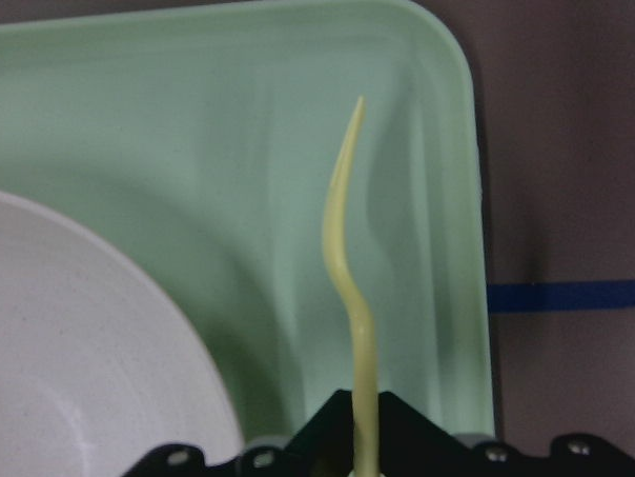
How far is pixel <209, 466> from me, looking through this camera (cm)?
I'd estimate 10.7 centimetres.
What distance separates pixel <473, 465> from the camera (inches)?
Roughly 4.0 inches.
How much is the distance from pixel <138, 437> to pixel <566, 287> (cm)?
Approximately 15.9 centimetres.
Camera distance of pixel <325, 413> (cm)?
Looks like 12.6 centimetres.
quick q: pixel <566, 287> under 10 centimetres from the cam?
No
